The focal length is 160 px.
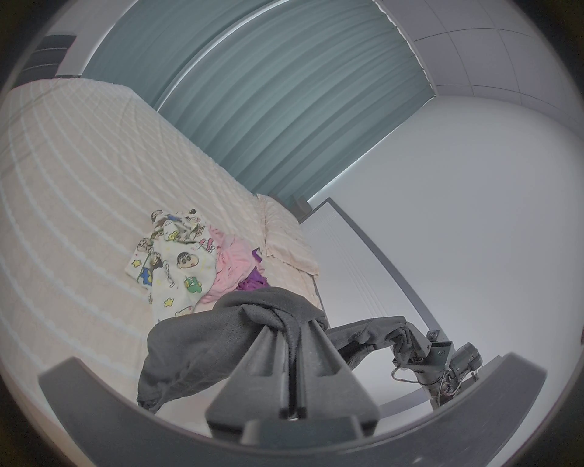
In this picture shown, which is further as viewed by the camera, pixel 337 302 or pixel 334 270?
pixel 334 270

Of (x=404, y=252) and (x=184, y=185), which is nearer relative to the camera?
(x=184, y=185)

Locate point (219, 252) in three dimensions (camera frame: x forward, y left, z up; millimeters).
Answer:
(409, 195, -52)

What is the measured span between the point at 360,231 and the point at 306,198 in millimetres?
936

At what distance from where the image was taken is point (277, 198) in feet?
5.565

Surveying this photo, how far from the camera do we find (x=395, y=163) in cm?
110.2

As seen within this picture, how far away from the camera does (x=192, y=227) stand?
0.386 meters

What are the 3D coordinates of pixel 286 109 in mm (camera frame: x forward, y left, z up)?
(1199, 41, 1119)

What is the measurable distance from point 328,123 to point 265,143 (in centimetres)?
64.4

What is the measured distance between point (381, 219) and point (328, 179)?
3.064 ft

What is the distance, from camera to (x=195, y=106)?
1038mm

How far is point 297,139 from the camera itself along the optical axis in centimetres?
138.0

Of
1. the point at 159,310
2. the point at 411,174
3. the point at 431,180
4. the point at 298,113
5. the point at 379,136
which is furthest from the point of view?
the point at 379,136

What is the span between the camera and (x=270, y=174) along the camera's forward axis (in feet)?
5.061

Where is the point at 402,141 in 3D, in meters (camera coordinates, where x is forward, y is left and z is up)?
(1.187, -1.071, 0.882)

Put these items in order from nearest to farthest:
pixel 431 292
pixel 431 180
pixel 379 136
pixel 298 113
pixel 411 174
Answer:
1. pixel 431 292
2. pixel 431 180
3. pixel 411 174
4. pixel 298 113
5. pixel 379 136

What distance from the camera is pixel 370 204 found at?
1056 millimetres

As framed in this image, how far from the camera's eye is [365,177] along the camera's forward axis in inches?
50.57

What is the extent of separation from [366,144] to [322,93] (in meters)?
0.709

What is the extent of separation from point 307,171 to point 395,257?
1.230 metres

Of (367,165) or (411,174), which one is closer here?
(411,174)

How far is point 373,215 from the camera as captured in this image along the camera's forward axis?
979mm
